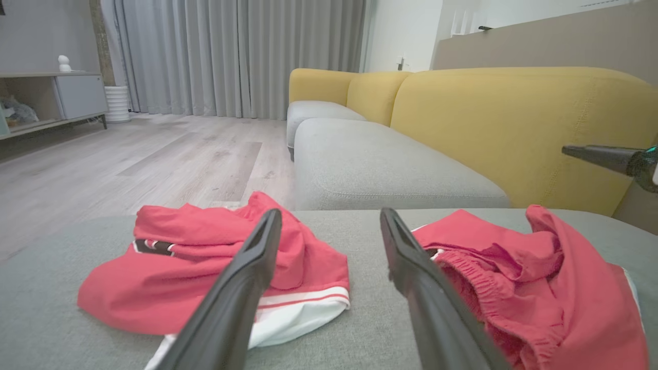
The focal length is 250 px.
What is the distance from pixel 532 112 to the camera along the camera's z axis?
66.6cm

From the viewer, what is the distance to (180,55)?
2.959 m

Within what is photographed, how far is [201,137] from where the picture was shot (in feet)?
7.235

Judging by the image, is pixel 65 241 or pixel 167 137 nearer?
pixel 65 241

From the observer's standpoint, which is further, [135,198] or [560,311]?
[135,198]

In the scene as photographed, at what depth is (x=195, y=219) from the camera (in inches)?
10.04

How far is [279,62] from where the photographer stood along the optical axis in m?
3.196

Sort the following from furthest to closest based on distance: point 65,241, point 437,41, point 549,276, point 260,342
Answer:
point 437,41
point 65,241
point 549,276
point 260,342

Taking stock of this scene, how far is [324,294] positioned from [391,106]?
1586 millimetres

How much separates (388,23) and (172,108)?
2755mm

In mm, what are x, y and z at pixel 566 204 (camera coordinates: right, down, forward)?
(622, 23, 638)

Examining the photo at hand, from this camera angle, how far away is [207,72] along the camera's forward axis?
3094 mm

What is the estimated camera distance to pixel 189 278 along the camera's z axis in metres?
0.208

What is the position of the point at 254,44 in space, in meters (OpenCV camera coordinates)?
(-0.922, -1.871, 3.067)

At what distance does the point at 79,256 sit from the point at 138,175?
1354 mm

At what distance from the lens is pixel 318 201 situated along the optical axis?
1.965ft

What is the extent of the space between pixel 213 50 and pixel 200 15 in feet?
1.267

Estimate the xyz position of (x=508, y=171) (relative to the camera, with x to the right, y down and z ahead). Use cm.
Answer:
(52.8, -7.2, 73.1)

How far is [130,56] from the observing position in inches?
113.30

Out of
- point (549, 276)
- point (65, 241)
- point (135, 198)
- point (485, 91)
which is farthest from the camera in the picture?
point (135, 198)

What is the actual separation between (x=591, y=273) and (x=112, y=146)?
2480 millimetres

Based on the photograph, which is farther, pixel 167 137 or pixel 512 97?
pixel 167 137

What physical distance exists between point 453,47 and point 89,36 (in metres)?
3.266
